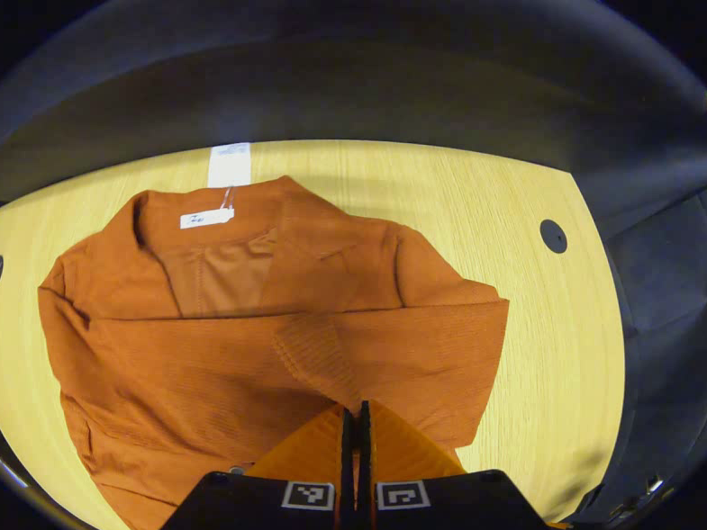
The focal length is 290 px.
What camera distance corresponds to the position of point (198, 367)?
197 millimetres

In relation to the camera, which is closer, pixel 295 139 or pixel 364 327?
pixel 364 327

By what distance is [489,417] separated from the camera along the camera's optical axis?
226 millimetres

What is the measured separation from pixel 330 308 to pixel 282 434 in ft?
0.41

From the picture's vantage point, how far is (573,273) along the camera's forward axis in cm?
31.1

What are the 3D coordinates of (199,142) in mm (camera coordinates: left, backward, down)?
(167, -256, -155)

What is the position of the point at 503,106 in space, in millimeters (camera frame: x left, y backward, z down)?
(-139, -208, -175)

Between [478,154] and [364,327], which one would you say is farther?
[478,154]

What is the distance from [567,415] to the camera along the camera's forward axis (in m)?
0.24

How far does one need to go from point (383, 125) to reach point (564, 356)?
1.194ft

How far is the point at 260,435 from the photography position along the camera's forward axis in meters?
0.18

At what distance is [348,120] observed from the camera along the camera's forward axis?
256 millimetres

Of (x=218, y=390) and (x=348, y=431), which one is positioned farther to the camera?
(x=218, y=390)

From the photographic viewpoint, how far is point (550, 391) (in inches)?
9.60

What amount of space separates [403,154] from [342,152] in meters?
0.07

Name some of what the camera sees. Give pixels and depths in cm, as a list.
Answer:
- white tag (206, 219): 24.9 cm
- wooden tabletop (562, 353): 26.4 cm
- shirt (256, 344): 21.1 cm

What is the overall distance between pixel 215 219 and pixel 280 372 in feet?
0.56

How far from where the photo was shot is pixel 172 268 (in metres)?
0.23
